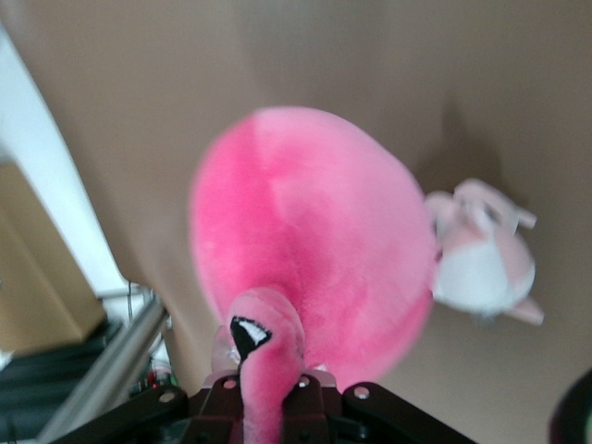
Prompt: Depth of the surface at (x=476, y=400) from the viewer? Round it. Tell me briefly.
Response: Maybe 25 in.

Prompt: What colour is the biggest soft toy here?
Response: Bright pink

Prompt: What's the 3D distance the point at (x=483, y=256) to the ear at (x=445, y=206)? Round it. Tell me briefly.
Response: I'd say 4 in.

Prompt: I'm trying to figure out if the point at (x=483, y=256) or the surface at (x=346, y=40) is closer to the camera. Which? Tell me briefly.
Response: The point at (x=483, y=256) is in front.

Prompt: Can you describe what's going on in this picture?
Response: A black gripper is at the bottom of the view, right by a bright plush flamingo that fills the middle of the picture. A smaller soft toy lies to its right on a plain brownish surface. Off to the left, beyond the edge of the surface, there is a cardboard-coloured box and a metal rail.

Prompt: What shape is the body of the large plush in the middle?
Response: It is plump and rounded, a bit like an egg.

